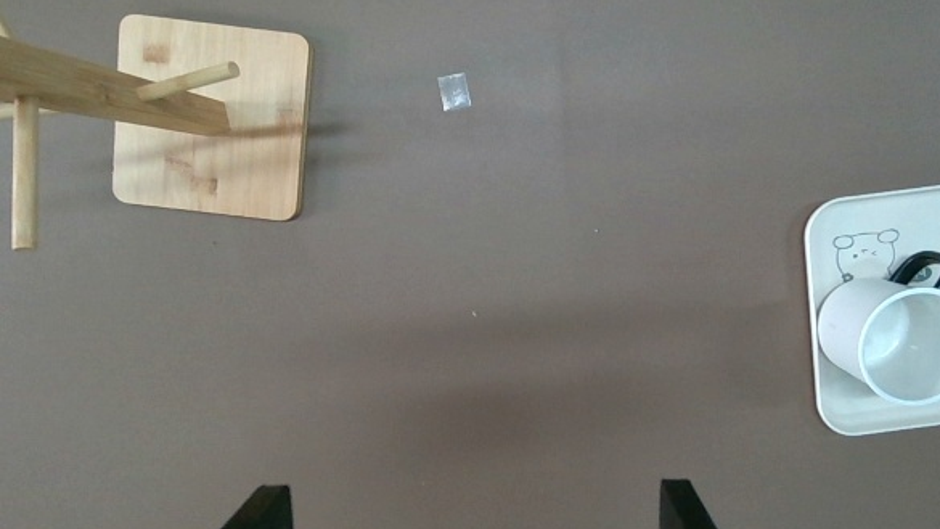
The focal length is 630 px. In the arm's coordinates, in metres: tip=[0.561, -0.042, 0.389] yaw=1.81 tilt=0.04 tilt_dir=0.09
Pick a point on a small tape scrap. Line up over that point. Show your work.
Small tape scrap: pixel (453, 90)
Going straight down, the gripper lands at: (510, 273)
Gap right in the image ≈ -0.045 m
Gap up in the image ≈ 0.160 m
Image right, in the arm's axes = (cos(yaw), sin(yaw)) = (cos(1.81), sin(1.81)) = (-0.237, 0.972)
Image up, in the arm's axes = (-sin(yaw), cos(yaw)) = (-0.972, -0.237)
Move = gap right × image right + gap up × image up = -0.045 × (-0.237, 0.972) + 0.160 × (-0.972, -0.237) = (-0.145, -0.082) m
Target = tip + move = (0.561, -0.042) + (-0.145, -0.082) = (0.416, -0.124) m
Distance to move = √((-0.145)² + (-0.082)²) = 0.167 m
Lined up to begin with (within 0.02 m)? 0.167 ≥ 0.02, so no
